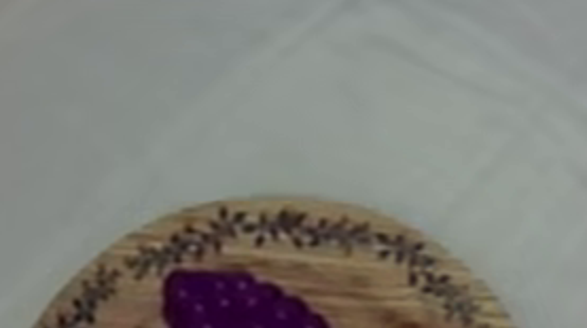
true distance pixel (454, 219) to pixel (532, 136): 9.0 cm
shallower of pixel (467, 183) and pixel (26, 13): pixel (467, 183)
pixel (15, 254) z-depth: 52.1 cm
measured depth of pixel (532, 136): 56.0 cm
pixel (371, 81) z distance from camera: 58.7 cm
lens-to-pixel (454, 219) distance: 52.7 cm
